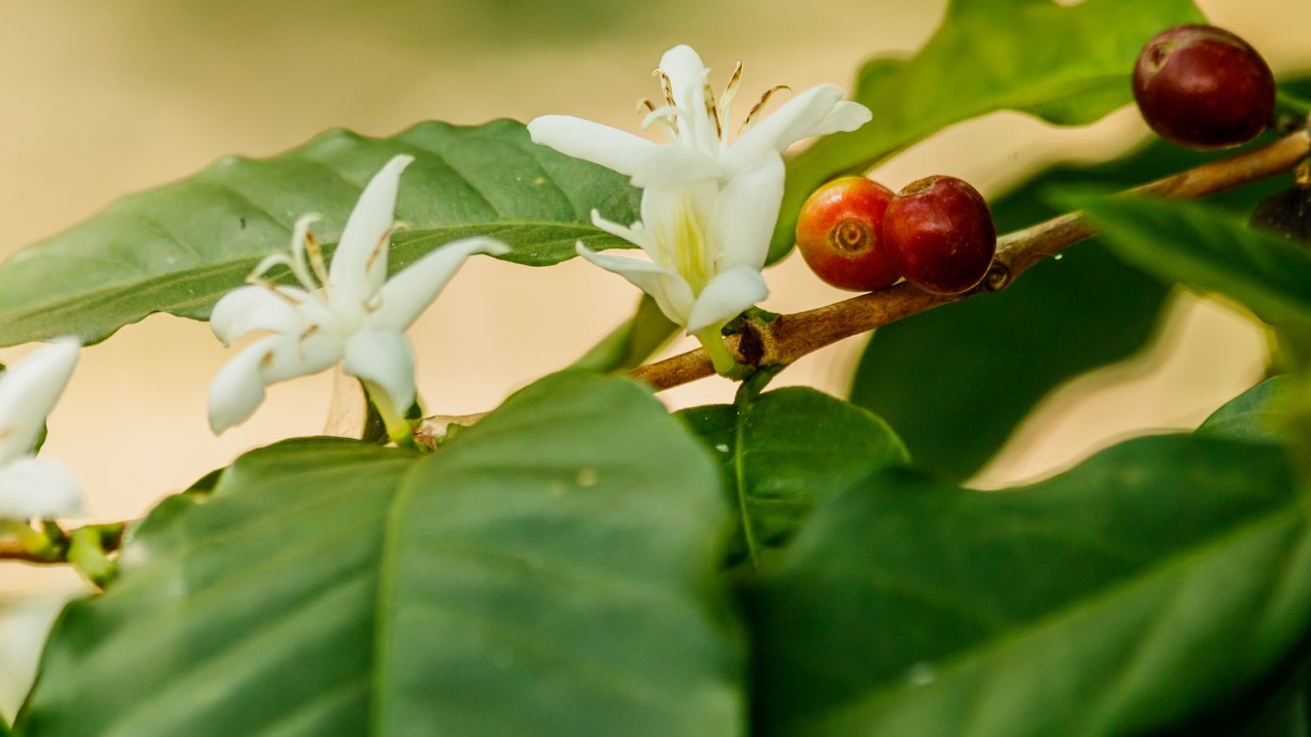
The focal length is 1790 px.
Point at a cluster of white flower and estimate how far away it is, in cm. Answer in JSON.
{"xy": [699, 187], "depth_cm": 16.8}
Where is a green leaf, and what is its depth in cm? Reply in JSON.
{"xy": [417, 619], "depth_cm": 12.7}
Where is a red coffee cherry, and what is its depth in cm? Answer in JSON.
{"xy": [1203, 86], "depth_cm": 18.9}
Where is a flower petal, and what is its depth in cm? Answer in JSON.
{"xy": [368, 236], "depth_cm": 15.9}
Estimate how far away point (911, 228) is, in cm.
17.5
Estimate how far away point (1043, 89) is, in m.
0.224
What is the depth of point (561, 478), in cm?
13.6
